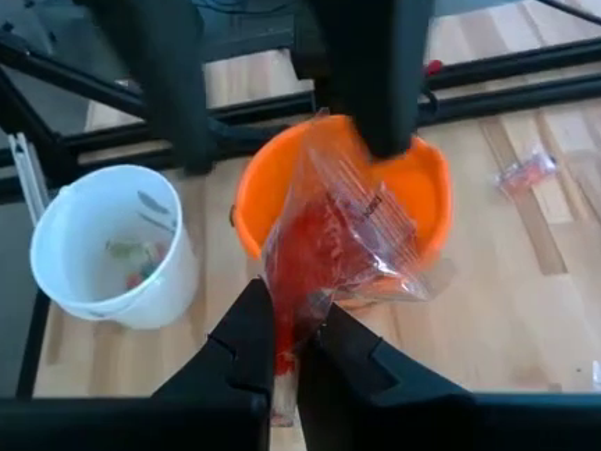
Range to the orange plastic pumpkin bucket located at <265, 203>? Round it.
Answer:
about 16 inches
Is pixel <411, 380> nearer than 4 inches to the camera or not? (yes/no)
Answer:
yes
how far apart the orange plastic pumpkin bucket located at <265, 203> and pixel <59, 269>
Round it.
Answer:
about 8 inches
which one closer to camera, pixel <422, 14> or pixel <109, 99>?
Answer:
pixel <422, 14>
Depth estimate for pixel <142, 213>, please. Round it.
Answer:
about 19 inches
